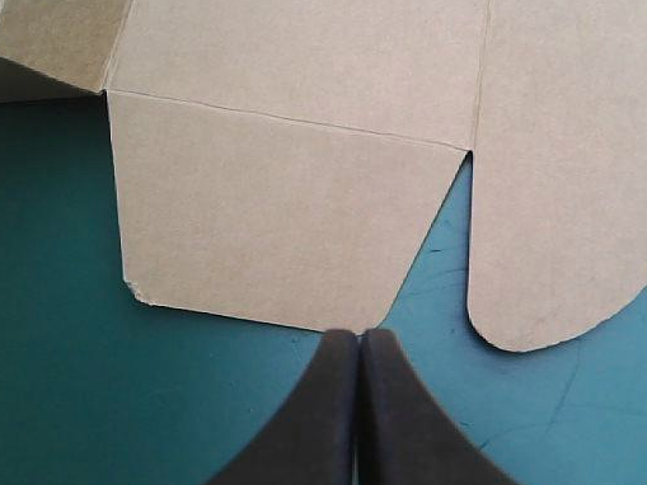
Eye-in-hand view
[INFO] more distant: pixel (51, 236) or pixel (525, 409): Pixel (51, 236)
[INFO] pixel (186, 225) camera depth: 0.299 meters
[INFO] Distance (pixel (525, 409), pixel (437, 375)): 0.039 meters
